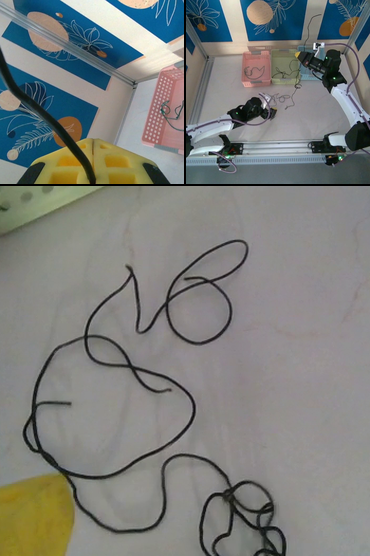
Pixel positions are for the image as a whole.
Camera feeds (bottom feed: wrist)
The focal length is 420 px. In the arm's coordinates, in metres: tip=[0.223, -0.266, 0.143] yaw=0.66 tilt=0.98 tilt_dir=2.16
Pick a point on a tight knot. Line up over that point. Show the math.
Tight knot: at (246, 541)
Where the gripper would land: (218, 542)
Gap right in the picture ≈ 0.014 m
Gap up in the picture ≈ 0.000 m
Picture right, in the arm's axes = (cos(yaw), sin(yaw)) = (cos(0.66), sin(0.66)) = (0.790, 0.613)
Picture up, in the arm's axes = (-sin(yaw), cos(yaw)) = (-0.613, 0.790)
Move = gap right × picture right + gap up × picture up = 0.014 × (0.790, 0.613) + 0.000 × (-0.613, 0.790) = (0.011, 0.009) m
Goal = tip + move = (0.223, -0.266) + (0.011, 0.009) = (0.234, -0.257) m
Distance to move = √(0.011² + 0.009²) = 0.014 m
Lined up already (within 0.02 m)? 0.014 < 0.02, so yes
